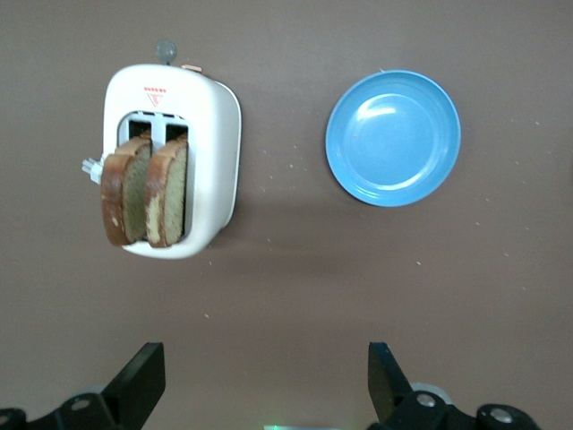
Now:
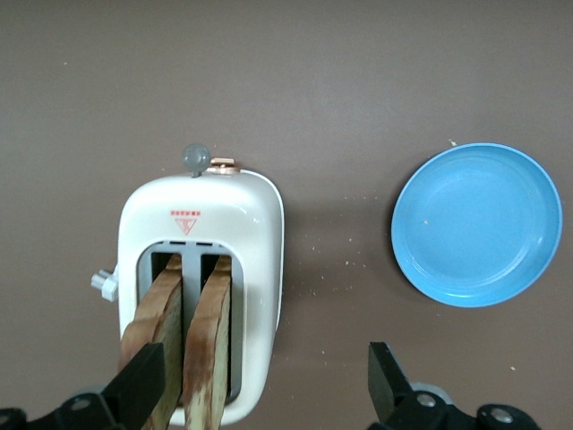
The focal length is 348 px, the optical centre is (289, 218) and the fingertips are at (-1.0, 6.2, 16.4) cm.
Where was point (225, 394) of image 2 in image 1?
[179, 230]
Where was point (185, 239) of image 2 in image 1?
[154, 111]
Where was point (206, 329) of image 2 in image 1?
[162, 159]
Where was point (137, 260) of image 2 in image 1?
[118, 125]
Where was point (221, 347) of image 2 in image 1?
[174, 180]
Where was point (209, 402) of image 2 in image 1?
[162, 206]
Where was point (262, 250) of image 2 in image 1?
[211, 122]
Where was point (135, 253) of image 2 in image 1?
[116, 120]
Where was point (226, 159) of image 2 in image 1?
[195, 67]
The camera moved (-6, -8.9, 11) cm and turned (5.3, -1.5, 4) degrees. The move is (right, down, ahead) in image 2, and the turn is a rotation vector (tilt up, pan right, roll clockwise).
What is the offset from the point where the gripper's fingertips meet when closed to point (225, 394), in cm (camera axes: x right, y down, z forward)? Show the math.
In image 1: (179, 230)
Lens distortion: small
Corrected for the turn = (179, 230) rotated by (-5.3, 1.5, -4) degrees = (190, 270)
Shift in y = 270 - 394 = -124 px
Pixels from centre = 270 - 218 = 52 px
Depth = (focal length · move down - pixels from centre · move ahead) / shift = (348 · (-8.9) - 52 · 11) / (-124) = (-3097.2 - 572) / (-124) = -3669.2 / (-124) = 29.6 cm
Right of the camera = (x - centre x) · depth / focal length = (225 - 289) · 29.6 / 348 = -5.4 cm
Down from the camera = (y - centre y) · depth / focal length = (394 - 218) · 29.6 / 348 = 15.0 cm
Offset = (right, down, depth) - fingertips = (-5.4, 15.0, 29.6) - (-1.0, 6.2, 16.4) = (-4.4, 8.8, 13.2) cm
Between the fingers? no
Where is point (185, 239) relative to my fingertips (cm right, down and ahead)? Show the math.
In image 1: (154, 111)
Lens distortion: small
Corrected for the turn = (154, 111) rotated by (-5.3, 1.5, -4) degrees = (161, 155)
Shift in y = 155 - 239 = -84 px
Pixels from centre = 155 - 218 = -63 px
Depth = (focal length · move down - pixels from centre · move ahead) / shift = (348 · (-8.9) - (-63) · 11) / (-84) = (-3097.2 - (-693)) / (-84) = -2404.2 / (-84) = 28.6 cm
Right of the camera = (x - centre x) · depth / focal length = (185 - 289) · 28.6 / 348 = -8.5 cm
Down from the camera = (y - centre y) · depth / focal length = (239 - 218) · 28.6 / 348 = 1.7 cm
Offset = (right, down, depth) - fingertips = (-8.5, 1.7, 28.6) - (-1.0, 6.2, 16.4) = (-7.5, -4.5, 12.2) cm
Between the fingers? no
